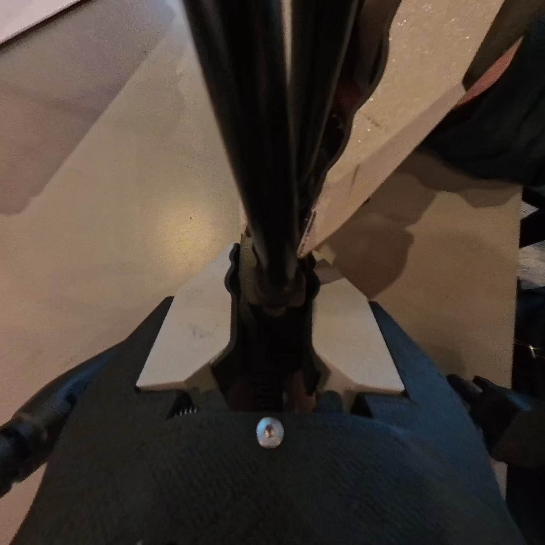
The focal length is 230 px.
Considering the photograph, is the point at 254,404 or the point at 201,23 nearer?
the point at 201,23

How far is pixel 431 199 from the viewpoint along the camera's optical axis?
0.615 feet

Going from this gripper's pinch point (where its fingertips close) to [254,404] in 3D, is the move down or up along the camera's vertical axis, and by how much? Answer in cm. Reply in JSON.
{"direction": "down", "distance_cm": 9.0}

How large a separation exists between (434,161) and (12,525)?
1.144 feet

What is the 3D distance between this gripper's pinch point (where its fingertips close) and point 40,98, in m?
0.194

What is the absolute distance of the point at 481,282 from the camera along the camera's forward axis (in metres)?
0.174

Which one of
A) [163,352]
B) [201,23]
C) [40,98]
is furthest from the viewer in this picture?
[40,98]

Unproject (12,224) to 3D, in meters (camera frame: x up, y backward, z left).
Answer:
(0.029, -0.137, 0.156)

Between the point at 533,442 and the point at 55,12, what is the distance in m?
0.403

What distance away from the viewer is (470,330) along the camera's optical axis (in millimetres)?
163

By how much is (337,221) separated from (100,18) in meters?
0.269

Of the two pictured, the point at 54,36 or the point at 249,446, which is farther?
the point at 54,36

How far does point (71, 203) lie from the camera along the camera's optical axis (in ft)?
0.476

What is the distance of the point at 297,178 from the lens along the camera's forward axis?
60mm

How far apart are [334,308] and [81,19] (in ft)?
0.959

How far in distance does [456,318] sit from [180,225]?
204mm

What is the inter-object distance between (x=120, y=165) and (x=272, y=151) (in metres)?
0.162

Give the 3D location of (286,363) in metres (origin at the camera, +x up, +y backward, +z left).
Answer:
(-0.049, -0.124, -0.007)

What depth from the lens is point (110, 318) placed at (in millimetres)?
132

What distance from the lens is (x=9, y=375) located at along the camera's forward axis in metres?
0.119

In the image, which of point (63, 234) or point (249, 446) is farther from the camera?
point (63, 234)

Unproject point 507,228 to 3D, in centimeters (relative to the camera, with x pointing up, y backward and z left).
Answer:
(3.7, -19.1, -19.7)

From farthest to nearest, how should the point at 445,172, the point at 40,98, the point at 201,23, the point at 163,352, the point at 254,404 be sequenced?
1. the point at 445,172
2. the point at 40,98
3. the point at 254,404
4. the point at 163,352
5. the point at 201,23

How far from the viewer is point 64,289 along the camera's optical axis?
132mm

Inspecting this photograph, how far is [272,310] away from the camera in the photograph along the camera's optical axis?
0.108 meters

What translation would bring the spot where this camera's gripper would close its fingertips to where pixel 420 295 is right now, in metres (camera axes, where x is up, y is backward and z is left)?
(-0.031, -0.012, -0.107)

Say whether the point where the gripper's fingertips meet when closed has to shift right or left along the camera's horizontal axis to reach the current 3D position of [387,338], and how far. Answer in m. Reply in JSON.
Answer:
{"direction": "right", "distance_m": 0.039}
